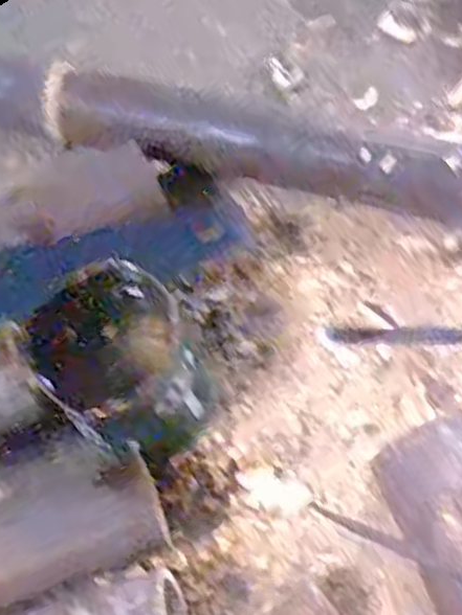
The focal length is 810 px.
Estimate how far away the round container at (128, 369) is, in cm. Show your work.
Opposite edges: (57, 292), (199, 433)
Physical size ≈ 13.9 cm
Size in the image = sqrt((199 - 57)^2 + (433 - 292)^2) = 200 px
Distance = focal length * physical size / size in the image = 810 * 13.9 / 200 = 56.3 cm
